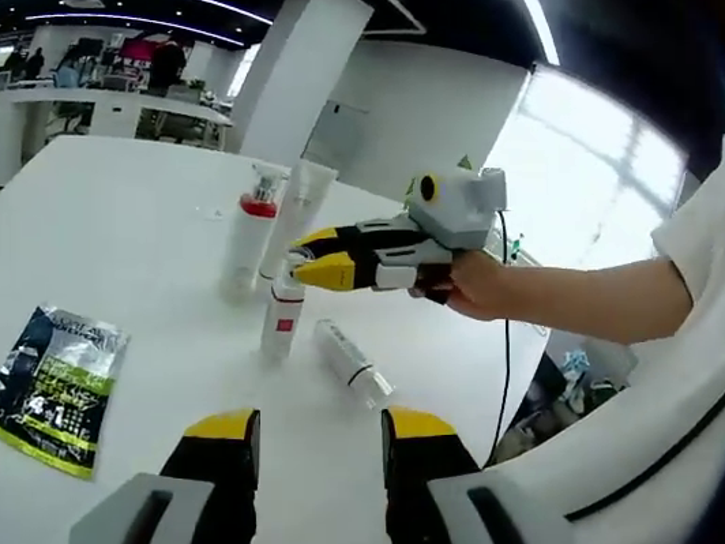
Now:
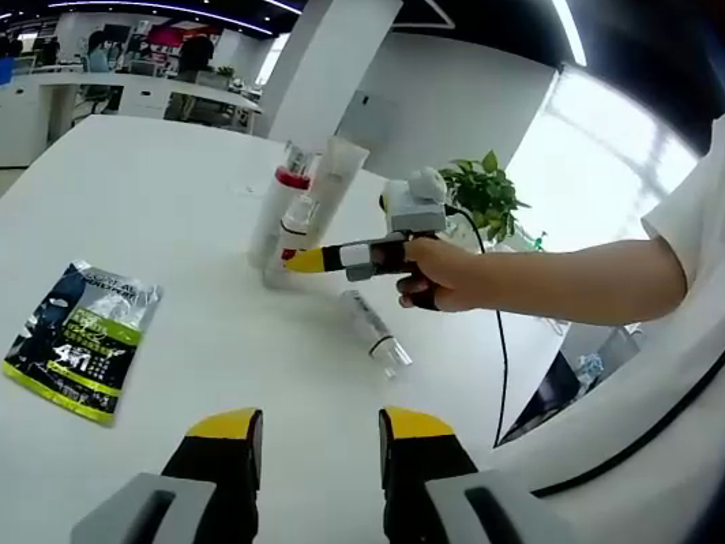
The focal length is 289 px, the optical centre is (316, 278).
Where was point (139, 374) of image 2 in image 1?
[114, 422]
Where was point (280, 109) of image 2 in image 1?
[251, 122]
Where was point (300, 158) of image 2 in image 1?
[264, 184]
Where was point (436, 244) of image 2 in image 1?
moved
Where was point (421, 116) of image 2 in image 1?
[393, 123]
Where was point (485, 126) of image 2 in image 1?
[458, 129]
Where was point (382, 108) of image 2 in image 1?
[353, 116]
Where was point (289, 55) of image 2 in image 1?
[260, 65]
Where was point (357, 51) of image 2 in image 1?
[328, 60]
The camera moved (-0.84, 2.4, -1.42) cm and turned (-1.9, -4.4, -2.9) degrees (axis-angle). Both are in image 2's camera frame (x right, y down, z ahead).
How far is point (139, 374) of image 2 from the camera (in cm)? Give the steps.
In image 1: (114, 422)
Lens distortion: too large to triangulate
Depth ≈ 19.3 cm
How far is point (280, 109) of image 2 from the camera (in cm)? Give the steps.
In image 1: (251, 122)
Lens distortion: too large to triangulate
Depth ≈ 232.0 cm
